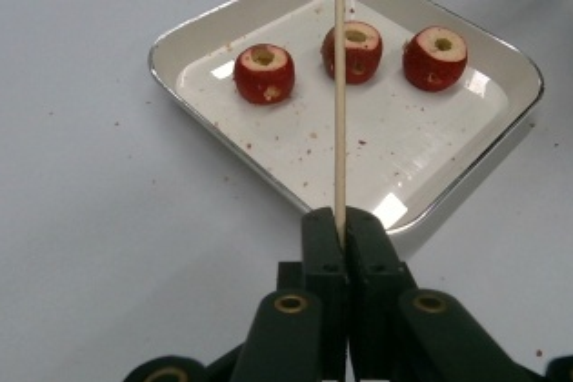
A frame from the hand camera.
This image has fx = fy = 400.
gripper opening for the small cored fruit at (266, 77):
2.8 centimeters
